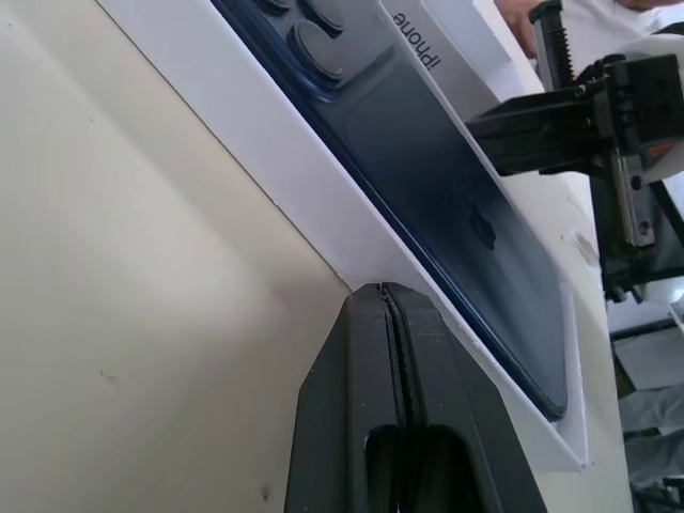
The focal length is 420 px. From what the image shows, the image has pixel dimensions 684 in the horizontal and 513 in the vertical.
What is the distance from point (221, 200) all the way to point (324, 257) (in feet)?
0.092

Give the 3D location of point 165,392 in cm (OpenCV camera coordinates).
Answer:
(-3.2, 2.4, 7.5)

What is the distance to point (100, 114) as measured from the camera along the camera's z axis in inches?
3.50

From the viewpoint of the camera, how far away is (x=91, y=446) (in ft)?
0.216

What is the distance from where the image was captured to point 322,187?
9.5 centimetres

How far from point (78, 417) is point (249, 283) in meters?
0.042

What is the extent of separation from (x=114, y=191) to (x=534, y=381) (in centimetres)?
11.1

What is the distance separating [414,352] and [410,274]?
0.032m

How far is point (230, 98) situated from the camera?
94 mm

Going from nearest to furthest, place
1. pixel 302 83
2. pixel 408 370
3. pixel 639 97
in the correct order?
pixel 408 370, pixel 302 83, pixel 639 97

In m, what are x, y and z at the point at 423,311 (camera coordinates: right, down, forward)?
(0.015, 0.010, 0.078)

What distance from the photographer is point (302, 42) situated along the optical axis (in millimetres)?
97

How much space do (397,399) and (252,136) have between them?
6.7cm

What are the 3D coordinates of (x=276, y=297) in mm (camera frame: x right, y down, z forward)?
(-15, 9, 99)

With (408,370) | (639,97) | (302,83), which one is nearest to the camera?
(408,370)

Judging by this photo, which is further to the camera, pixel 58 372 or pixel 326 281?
pixel 326 281

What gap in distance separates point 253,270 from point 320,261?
0.017 meters

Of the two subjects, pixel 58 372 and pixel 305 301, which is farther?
pixel 305 301

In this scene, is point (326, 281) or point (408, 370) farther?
point (326, 281)

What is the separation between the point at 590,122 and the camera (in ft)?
0.583

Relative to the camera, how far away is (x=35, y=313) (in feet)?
0.219

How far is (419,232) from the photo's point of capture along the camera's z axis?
0.322ft

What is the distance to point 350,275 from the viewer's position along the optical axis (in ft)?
0.341
